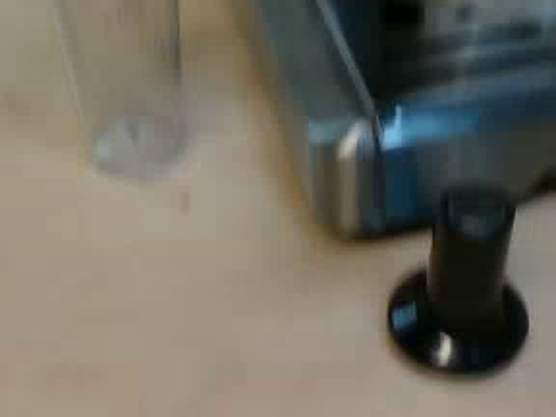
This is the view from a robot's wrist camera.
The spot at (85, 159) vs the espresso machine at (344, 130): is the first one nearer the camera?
No
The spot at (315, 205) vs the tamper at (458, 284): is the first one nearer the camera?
No
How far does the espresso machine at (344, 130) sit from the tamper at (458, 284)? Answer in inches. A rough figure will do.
3in
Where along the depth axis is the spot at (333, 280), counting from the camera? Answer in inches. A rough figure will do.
17in
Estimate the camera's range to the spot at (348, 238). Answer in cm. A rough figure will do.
45cm
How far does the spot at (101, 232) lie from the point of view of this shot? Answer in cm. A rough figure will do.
45cm
